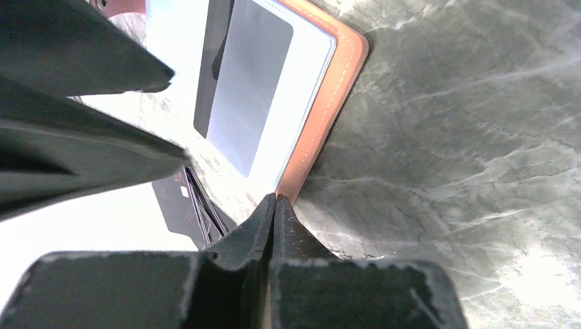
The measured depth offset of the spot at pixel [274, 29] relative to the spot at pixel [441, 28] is 3.4 cm.
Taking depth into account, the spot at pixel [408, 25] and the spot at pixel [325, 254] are 7.5 cm apart.
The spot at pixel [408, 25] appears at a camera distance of 9.3 cm.
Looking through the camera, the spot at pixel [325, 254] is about 7.7 cm away.
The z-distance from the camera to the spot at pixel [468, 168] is 9.4 cm.
